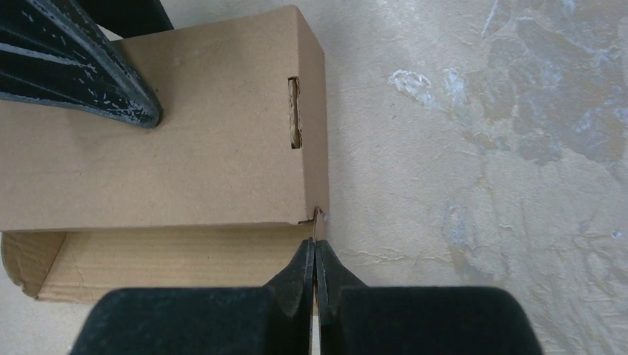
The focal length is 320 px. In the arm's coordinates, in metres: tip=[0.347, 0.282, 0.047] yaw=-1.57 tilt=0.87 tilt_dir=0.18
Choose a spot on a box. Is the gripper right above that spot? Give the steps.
Box: at (181, 203)
Spot straight below the gripper: (324, 232)
Offset right in the picture ≈ -0.058 m
Offset up in the picture ≈ 0.016 m
Picture right, in the arm's axes = (cos(yaw), sin(yaw)) = (cos(-1.57), sin(-1.57)) = (0.001, -1.000)
Picture up, in the arm's axes = (-sin(yaw), cos(yaw)) = (1.000, 0.001)
Move = offset right × picture right + offset up × picture up = -0.058 × (0.001, -1.000) + 0.016 × (1.000, 0.001) = (0.016, 0.058) m
New position = tip + move = (0.347, 0.282) + (0.016, 0.058) = (0.363, 0.340) m
Distance to move = √(0.016² + 0.058²) = 0.060 m
Lined up (within 0.02 m)? 0.060 ≥ 0.02, so no
